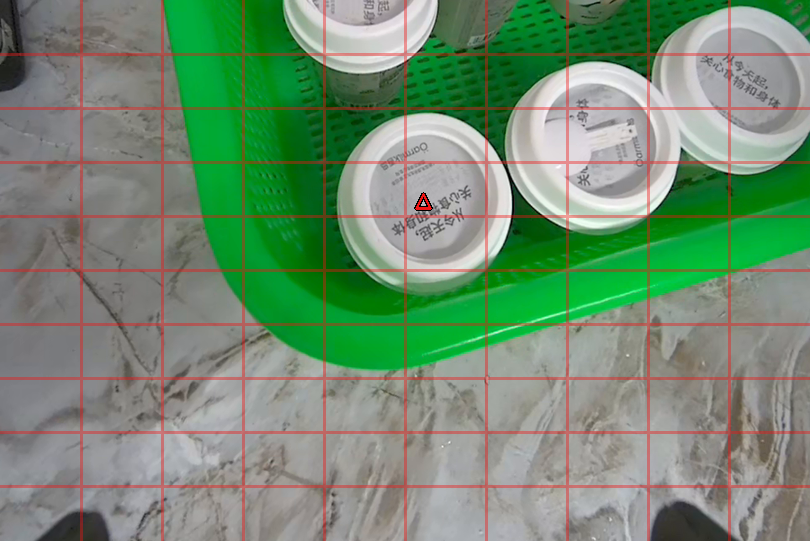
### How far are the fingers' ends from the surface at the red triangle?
0.149 m

